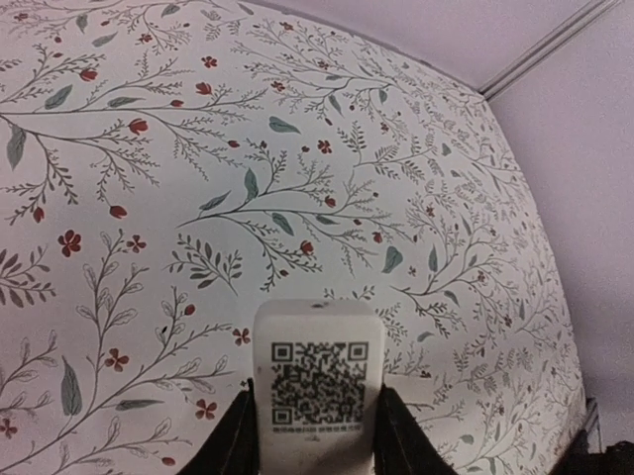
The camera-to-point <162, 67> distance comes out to 26.0 cm.
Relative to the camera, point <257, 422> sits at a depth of 8.0 cm.
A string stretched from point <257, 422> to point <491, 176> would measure 53.6 cm.
